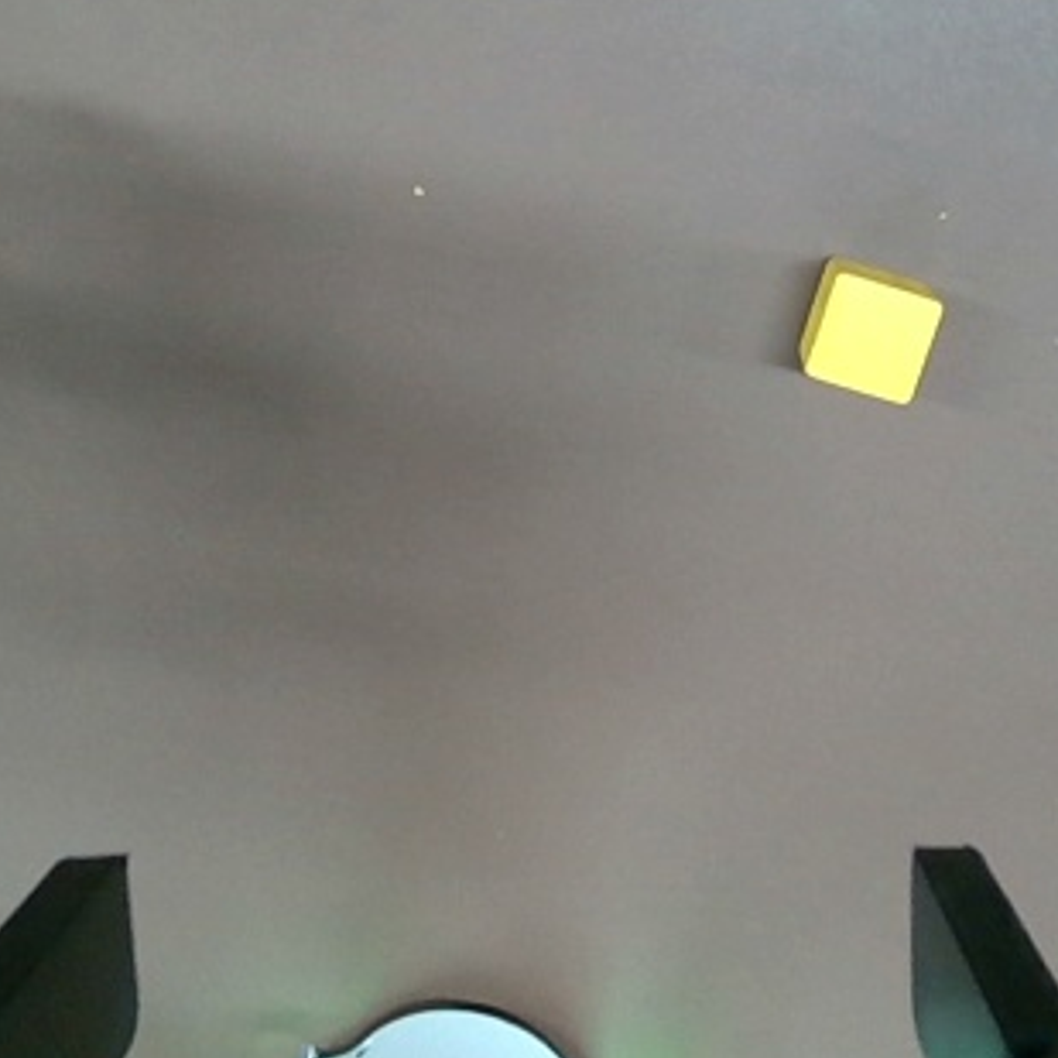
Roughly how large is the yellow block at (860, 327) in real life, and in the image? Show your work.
Actual size: about 5.2 cm
Edge pixels: (813, 313), (928, 349)
Size in pixels = sqrt((928 - 813)^2 + (349 - 313)^2) = 121 px
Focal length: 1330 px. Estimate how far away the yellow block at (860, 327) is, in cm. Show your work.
Distance from the camera = focal length * actual size / size in pixels = 1330 * 5.2 / 121 = 57.2 cm
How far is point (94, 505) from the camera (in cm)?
69.0
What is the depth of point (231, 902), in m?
0.745
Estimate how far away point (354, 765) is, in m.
0.715
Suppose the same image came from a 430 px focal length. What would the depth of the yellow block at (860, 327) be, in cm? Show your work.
Distance from the camera = focal length * actual size / size in pixels = 430 * 5.2 / 121 = 18.5 cm
